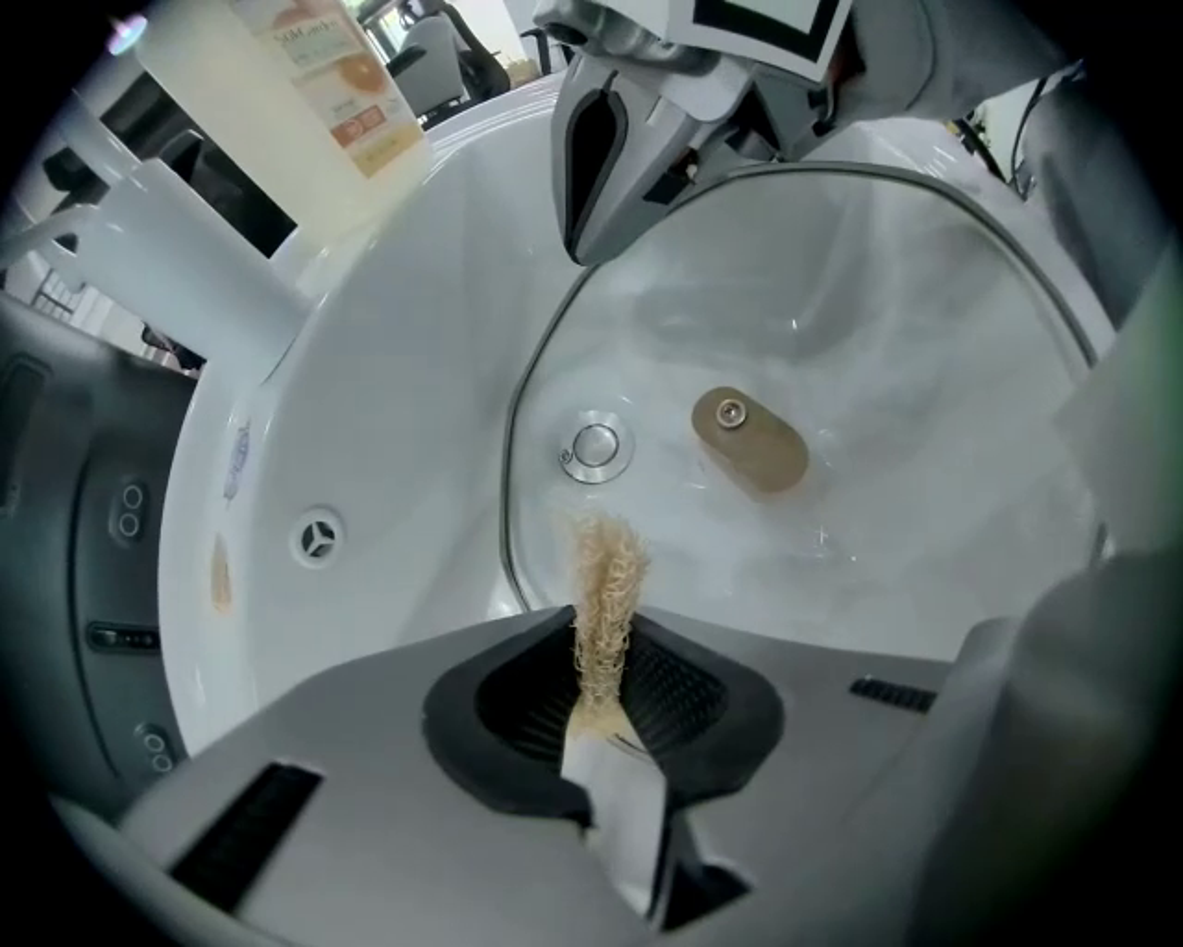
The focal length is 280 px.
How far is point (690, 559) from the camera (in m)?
0.171
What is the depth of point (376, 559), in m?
0.119
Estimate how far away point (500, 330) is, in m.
0.198
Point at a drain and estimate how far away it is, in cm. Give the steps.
Pixel: (597, 444)
Edge pixels: (561, 447), (633, 447)
Size in pixels = 633 - 561 = 72 px
Actual size ~ 5.5 cm
Depth = focal length * actual size / size in pixels = 280 * 5.5 / 72 = 21.4 cm
